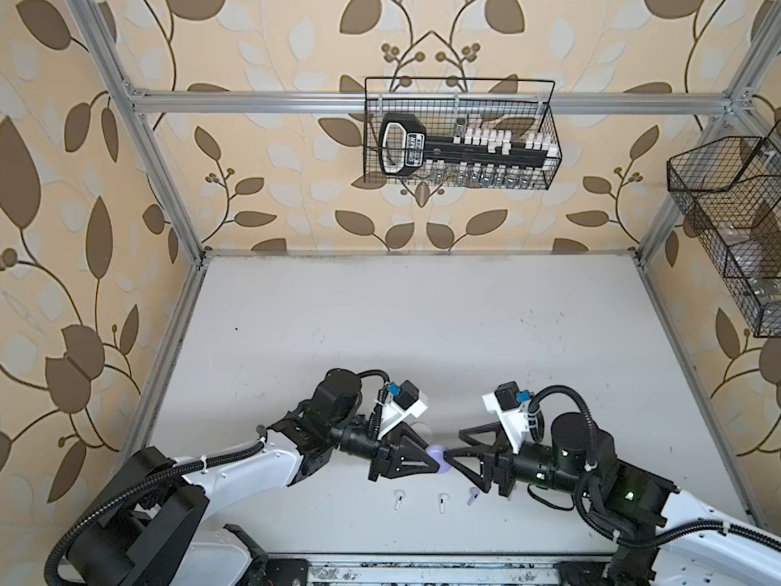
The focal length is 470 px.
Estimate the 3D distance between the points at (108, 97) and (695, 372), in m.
1.358
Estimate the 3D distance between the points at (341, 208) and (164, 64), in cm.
46.2
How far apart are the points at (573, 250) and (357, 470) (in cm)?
86.6
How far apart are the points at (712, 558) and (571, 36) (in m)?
0.832
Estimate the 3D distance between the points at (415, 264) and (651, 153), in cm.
58.6
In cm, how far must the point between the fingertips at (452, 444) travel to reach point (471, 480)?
6.9
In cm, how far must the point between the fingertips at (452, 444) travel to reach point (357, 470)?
14.9
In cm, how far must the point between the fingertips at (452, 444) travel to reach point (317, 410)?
21.6
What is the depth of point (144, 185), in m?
1.060
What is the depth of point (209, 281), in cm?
119.5
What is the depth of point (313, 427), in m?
0.686
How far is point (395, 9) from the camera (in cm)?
82.2
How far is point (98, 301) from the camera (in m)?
0.873
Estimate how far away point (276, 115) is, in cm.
97.1
